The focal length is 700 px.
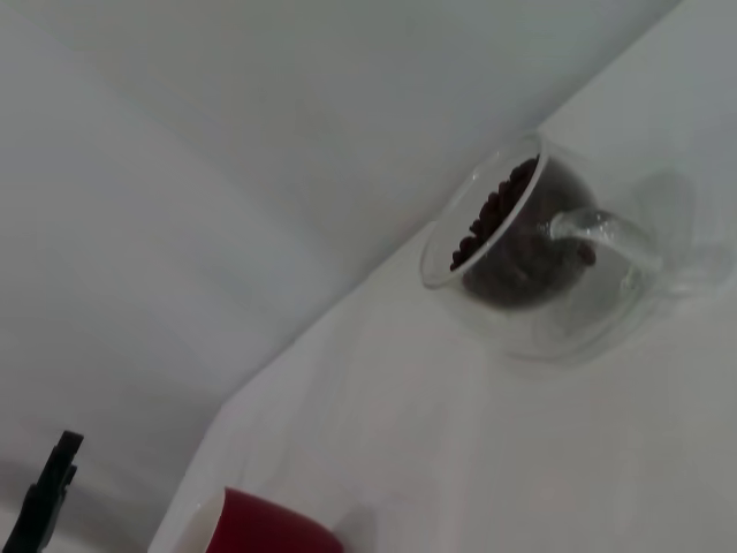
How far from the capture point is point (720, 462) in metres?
0.231

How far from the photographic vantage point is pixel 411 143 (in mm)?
613

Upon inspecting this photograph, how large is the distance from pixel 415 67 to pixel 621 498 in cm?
39.7

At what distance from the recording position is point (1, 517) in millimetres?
1476

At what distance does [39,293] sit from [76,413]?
28.9cm

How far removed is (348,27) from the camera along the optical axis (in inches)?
21.70

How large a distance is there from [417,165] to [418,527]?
1.145 ft

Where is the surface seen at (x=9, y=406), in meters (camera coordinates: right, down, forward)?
(-0.599, 0.209, 1.151)

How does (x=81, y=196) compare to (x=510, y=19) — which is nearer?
(x=510, y=19)

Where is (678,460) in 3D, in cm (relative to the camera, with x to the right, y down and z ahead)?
(10.6, 6.4, 24.7)

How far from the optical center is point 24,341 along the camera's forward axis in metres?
0.999

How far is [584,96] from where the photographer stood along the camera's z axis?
514 mm

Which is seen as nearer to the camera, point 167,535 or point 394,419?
point 394,419

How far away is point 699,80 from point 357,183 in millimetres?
336

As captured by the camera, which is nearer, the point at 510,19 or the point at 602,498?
the point at 602,498

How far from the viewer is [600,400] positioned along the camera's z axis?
0.301 metres

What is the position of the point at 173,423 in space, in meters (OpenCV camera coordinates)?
(-0.311, 0.223, 1.074)

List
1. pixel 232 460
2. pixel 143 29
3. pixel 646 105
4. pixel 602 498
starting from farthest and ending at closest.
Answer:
pixel 232 460
pixel 143 29
pixel 646 105
pixel 602 498

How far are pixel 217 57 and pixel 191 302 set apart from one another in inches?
13.67

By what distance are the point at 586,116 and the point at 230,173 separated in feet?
1.154

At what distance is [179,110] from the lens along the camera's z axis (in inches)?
25.47

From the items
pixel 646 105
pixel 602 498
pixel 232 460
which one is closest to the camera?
pixel 602 498

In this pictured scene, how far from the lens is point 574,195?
30.8 centimetres
